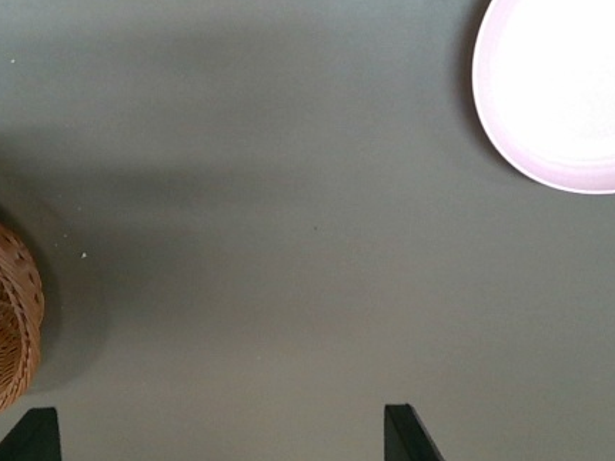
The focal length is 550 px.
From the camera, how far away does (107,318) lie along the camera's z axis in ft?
1.714

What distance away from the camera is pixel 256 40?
41.7cm

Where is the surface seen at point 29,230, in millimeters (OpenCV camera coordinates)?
(-257, 0, 489)

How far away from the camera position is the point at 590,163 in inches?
17.08

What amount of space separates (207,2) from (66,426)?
46.0cm

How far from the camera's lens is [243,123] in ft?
1.451

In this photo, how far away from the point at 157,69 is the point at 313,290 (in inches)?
9.11

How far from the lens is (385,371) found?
1.734 feet

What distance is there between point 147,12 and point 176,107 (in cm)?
7.6

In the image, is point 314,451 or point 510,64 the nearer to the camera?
point 510,64

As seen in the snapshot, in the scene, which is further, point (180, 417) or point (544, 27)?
point (180, 417)

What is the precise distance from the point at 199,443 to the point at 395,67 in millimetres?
420

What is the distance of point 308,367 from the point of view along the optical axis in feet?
1.745

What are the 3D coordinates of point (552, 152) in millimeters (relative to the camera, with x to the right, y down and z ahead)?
(185, -60, 432)

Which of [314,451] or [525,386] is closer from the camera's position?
[525,386]

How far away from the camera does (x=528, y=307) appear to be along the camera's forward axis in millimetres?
495

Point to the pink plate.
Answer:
(604,42)

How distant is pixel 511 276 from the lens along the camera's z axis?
484mm
